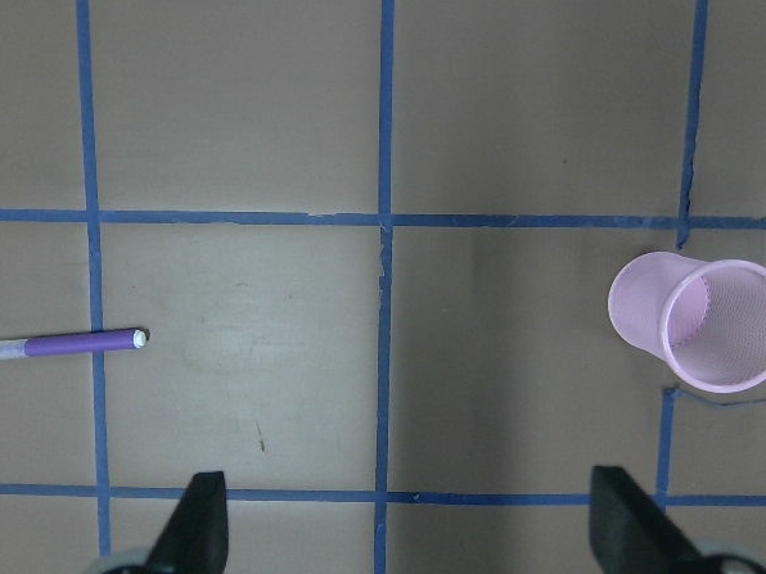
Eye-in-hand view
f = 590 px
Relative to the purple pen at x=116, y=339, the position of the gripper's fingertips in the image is lower.
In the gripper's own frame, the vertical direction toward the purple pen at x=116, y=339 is down.
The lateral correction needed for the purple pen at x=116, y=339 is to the left.
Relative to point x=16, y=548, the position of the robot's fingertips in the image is higher.
